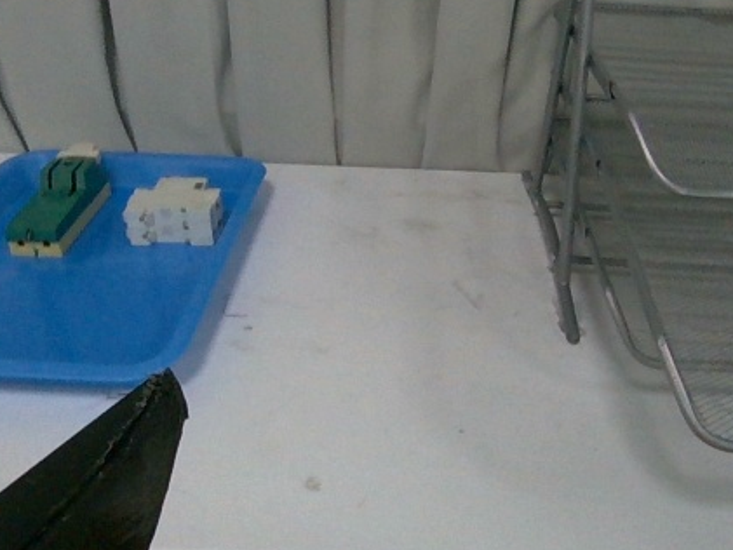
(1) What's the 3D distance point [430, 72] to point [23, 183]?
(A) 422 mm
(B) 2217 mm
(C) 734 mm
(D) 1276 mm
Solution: (A) 422 mm
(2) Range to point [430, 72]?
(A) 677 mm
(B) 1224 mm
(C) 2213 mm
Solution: (A) 677 mm
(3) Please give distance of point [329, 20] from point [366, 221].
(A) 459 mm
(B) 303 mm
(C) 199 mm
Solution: (C) 199 mm
